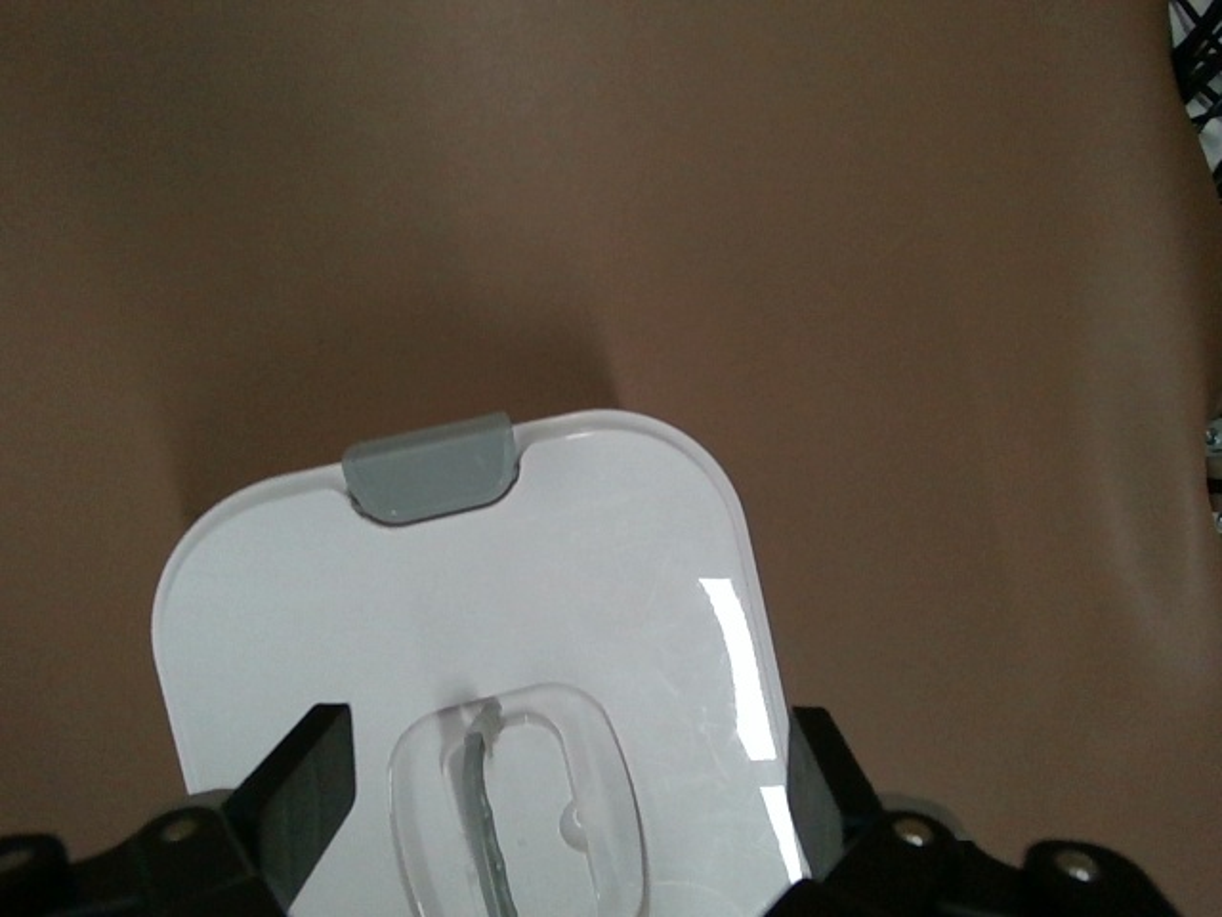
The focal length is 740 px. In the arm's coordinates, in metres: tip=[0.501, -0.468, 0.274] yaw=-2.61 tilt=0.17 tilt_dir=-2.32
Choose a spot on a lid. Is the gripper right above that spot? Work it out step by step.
Lid: at (573, 553)
Where the gripper would land: (536, 613)
Error right in the picture ≈ 0.015 m
Error up in the picture ≈ 0.024 m
Picture right, in the arm's axes = (cos(yaw), sin(yaw)) = (cos(-2.61), sin(-2.61)) = (-0.862, -0.507)
Picture up, in the arm's axes = (-sin(yaw), cos(yaw)) = (0.507, -0.862)
Move = error right · picture right + error up · picture up = 0.015 · (-0.862, -0.507) + 0.024 · (0.507, -0.862) = (-0.001, -0.028) m
New position = tip + move = (0.501, -0.468) + (-0.001, -0.028) = (0.500, -0.496) m
Length of the move = √((-0.001)² + (-0.028)²) = 0.028 m
Lined up (within 0.02 m)? 0.028 ≥ 0.02, so no
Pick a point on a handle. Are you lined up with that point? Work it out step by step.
Handle: at (489, 826)
Where the gripper would land: (536, 613)
Error right in the picture ≈ -0.021 m
Error up in the picture ≈ -0.084 m
Picture right, in the arm's axes = (cos(yaw), sin(yaw)) = (cos(-2.61), sin(-2.61)) = (-0.862, -0.507)
Picture up, in the arm's axes = (-sin(yaw), cos(yaw)) = (0.507, -0.862)
Move = error right · picture right + error up · picture up = -0.021 · (-0.862, -0.507) + (-0.084) · (0.507, -0.862) = (-0.024, 0.083) m
New position = tip + move = (0.501, -0.468) + (-0.024, 0.083) = (0.477, -0.385) m
Length of the move = √((-0.024)² + 0.083²) = 0.086 m
Lined up (within 0.02 m)? 0.086 ≥ 0.02, so no
